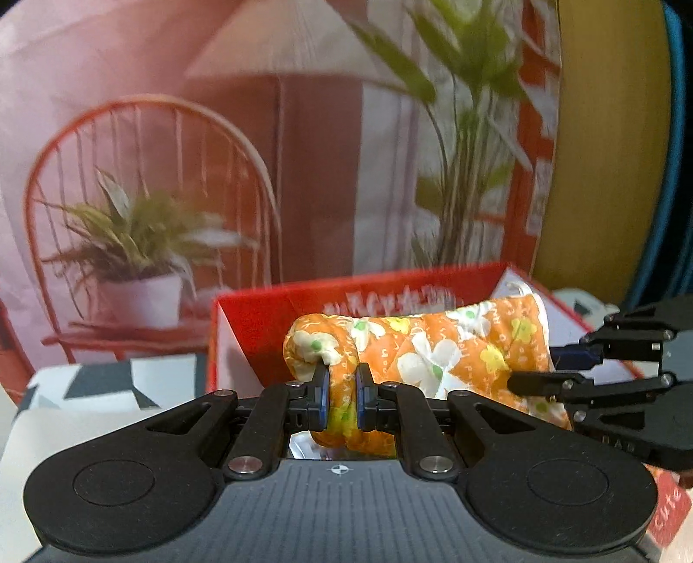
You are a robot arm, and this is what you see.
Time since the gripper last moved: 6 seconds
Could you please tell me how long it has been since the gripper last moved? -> 6 seconds
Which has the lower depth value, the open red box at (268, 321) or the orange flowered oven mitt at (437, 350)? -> The orange flowered oven mitt
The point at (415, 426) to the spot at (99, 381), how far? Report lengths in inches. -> 15.7 in
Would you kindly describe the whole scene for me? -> A dark gripper is in the foreground, with a flowery orange padded item at its jaws and an open red box just behind. Another black mechanical gripper reaches in from the right. The backdrop shows a printed picture of a chair, a lamp and leafy plants.
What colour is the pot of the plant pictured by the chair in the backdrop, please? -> The pot is a pale, whitish pink.
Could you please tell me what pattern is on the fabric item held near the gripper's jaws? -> A floral pattern
